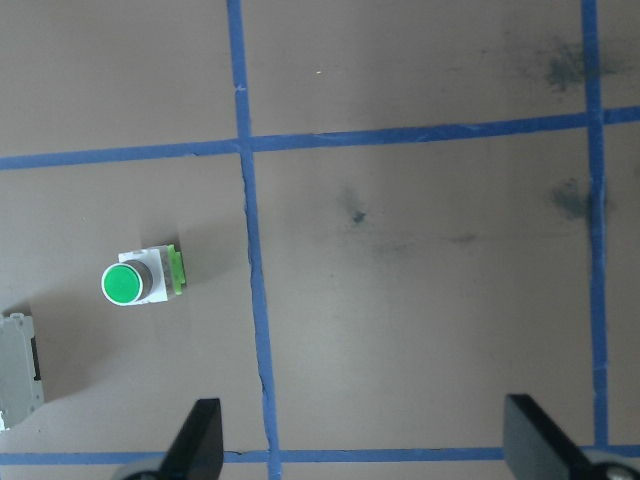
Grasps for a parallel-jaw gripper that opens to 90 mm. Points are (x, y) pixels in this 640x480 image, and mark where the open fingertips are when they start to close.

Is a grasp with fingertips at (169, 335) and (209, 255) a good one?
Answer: No

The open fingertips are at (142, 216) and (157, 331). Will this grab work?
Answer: Yes

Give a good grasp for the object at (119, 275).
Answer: [[96, 265], [198, 279]]

